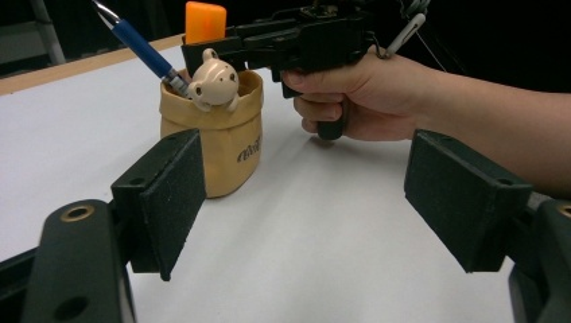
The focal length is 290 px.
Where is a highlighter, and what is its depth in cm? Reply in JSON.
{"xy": [205, 34], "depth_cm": 19.8}
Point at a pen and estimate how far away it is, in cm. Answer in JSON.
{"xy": [121, 28], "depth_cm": 17.0}
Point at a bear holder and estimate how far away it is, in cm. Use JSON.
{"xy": [221, 112], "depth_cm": 18.7}
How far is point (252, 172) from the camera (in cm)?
25.0
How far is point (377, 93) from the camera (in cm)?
23.1
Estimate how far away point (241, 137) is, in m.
0.21
